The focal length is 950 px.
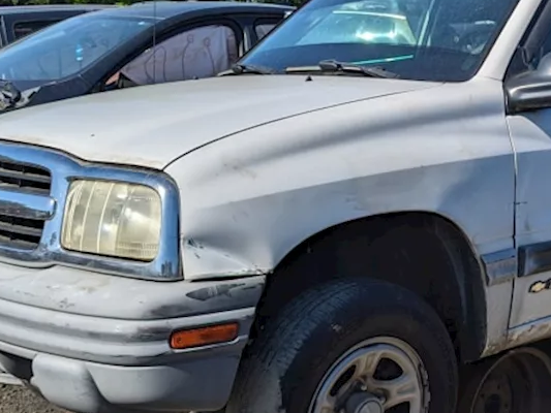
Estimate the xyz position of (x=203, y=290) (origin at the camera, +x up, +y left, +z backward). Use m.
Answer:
(-0.22, 0.18, -2.52)

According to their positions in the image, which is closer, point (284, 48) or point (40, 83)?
point (284, 48)

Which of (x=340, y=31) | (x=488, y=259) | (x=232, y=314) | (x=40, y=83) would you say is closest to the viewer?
(x=232, y=314)

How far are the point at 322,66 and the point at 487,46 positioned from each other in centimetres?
64

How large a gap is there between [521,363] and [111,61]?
3.39 metres

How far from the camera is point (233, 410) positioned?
273 cm

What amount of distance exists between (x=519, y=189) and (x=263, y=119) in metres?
0.89

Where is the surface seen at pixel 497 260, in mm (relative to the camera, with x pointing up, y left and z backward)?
(-177, -718, -3032)

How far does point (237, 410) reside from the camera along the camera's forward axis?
8.91 ft

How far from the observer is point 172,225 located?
8.35 ft

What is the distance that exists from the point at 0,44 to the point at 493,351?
6644mm

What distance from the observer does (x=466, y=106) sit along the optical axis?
3.05 m

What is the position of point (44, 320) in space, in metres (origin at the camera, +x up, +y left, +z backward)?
(-0.30, 0.60, -2.63)

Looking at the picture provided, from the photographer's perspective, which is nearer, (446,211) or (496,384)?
(446,211)

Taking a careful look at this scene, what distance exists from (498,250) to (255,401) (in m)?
0.94

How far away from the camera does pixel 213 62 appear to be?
6.38 meters

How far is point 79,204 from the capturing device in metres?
2.76

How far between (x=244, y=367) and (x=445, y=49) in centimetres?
139

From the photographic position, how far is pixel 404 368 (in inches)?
114

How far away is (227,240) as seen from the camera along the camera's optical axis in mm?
2560

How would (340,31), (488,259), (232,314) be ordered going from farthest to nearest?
(340,31) > (488,259) > (232,314)

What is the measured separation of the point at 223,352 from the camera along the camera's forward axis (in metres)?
2.57
